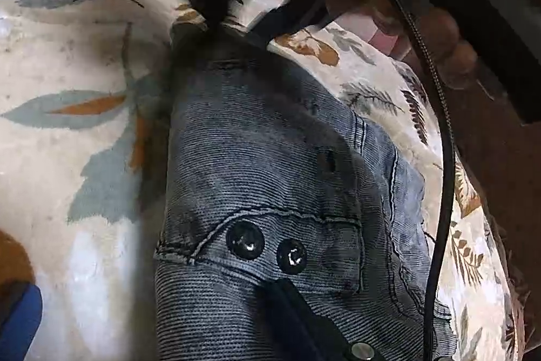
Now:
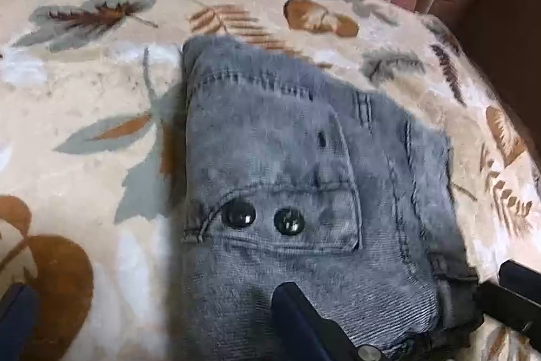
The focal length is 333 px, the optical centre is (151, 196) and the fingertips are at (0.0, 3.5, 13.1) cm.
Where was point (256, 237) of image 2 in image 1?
[259, 271]
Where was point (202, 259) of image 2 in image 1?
[196, 288]
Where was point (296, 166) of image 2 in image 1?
[304, 189]
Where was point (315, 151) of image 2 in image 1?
[323, 174]
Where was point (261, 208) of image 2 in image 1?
[268, 236]
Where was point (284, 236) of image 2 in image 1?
[285, 273]
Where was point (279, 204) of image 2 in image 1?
[285, 233]
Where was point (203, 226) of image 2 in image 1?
[197, 246]
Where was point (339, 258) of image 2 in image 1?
[337, 301]
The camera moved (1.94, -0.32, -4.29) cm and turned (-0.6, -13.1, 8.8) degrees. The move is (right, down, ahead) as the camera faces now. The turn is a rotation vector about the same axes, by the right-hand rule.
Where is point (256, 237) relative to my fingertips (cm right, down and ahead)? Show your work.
In image 1: (259, 271)
Lens distortion: small
Corrected for the turn = (259, 271) rotated by (0.6, 13.1, -8.8) degrees = (363, 250)
Shift in x = 363 - 256 = 107 px
Pixels from centre = 363 - 151 = 212 px
Depth = (focal length * move right - pixels from centre * move ahead) / shift = (333 * 1.94 - 212 * (-4.29)) / 107 = (646.02 - (-909.48)) / 107 = 1555.5 / 107 = 14.5 cm
Right of the camera: about 4.8 cm
Down from the camera: about 1.8 cm
From the fingertips = (right, down, depth) - fingertips = (4.8, 1.8, 14.5) - (0.0, 3.5, 13.1) = (4.8, -1.7, 1.4) cm
Between the fingers? no
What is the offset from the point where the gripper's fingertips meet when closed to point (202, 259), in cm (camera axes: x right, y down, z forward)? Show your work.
In image 1: (196, 288)
Lens distortion: small
Corrected for the turn = (196, 288) rotated by (0.6, 13.1, -8.8) degrees = (292, 276)
Shift in x = 292 - 202 = 90 px
Pixels from centre = 292 - 151 = 141 px
Depth = (focal length * move right - pixels from centre * move ahead) / shift = (333 * 1.94 - 141 * (-4.29)) / 90 = (646.02 - (-604.89)) / 90 = 1250.91 / 90 = 13.9 cm
Right of the camera = (x - centre x) * depth / focal length = (202 - 151) * 13.9 / 333 = 2.1 cm
Down from the camera = (y - centre y) * depth / focal length = (259 - 196) * 13.9 / 333 = 2.6 cm
From the fingertips = (right, down, depth) - fingertips = (2.1, 2.6, 13.9) - (0.0, 3.5, 13.1) = (2.1, -0.9, 0.8) cm
Between the fingers? maybe
